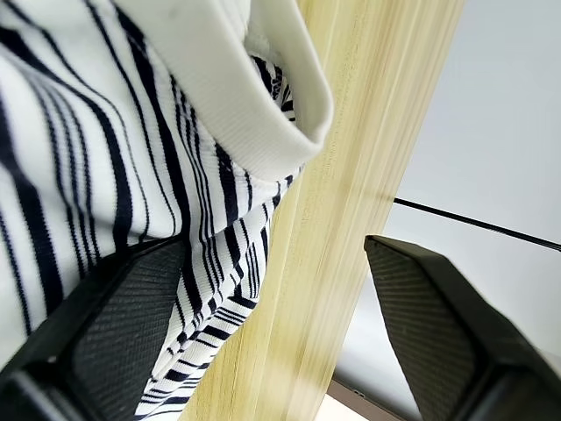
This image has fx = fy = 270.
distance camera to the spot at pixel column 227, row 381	17.8 centimeters
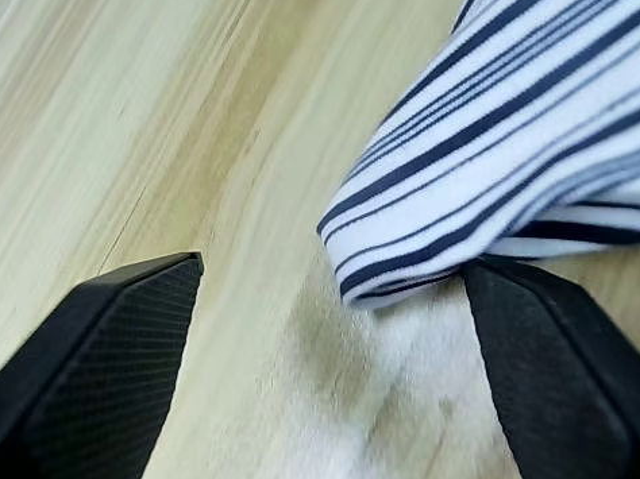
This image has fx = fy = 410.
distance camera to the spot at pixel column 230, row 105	15.9 centimeters
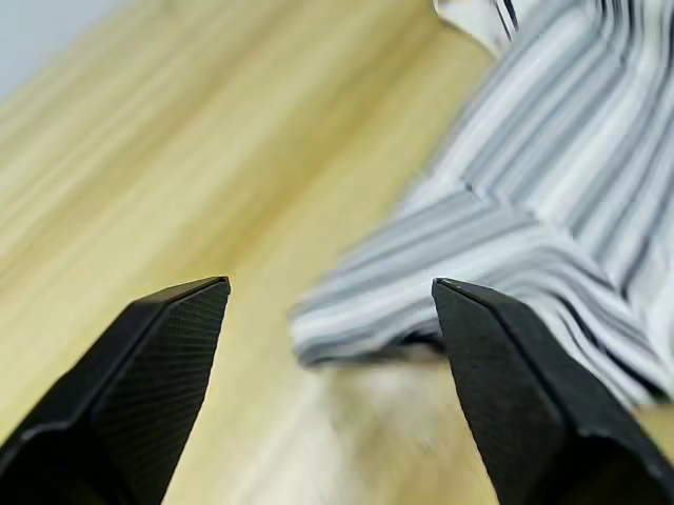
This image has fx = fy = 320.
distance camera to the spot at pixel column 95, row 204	27.4 centimeters
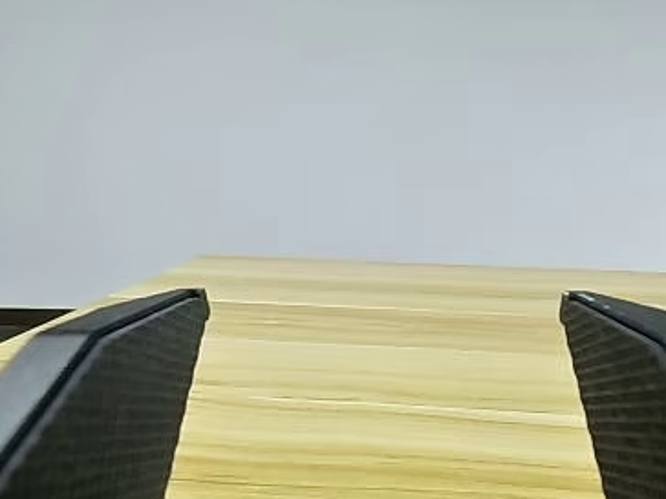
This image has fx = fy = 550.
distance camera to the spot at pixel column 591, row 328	8.4 centimeters
